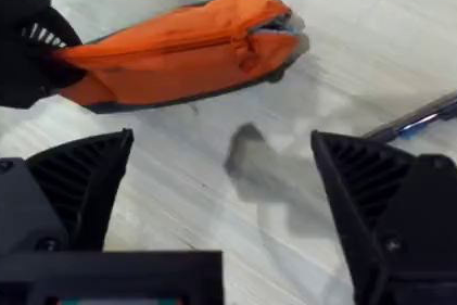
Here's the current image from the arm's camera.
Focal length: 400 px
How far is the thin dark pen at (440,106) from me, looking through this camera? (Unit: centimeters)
32.4 cm
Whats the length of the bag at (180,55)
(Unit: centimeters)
19.9 cm
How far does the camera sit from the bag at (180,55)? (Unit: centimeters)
30.7 cm
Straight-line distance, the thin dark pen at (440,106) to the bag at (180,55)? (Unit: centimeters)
21.5 cm
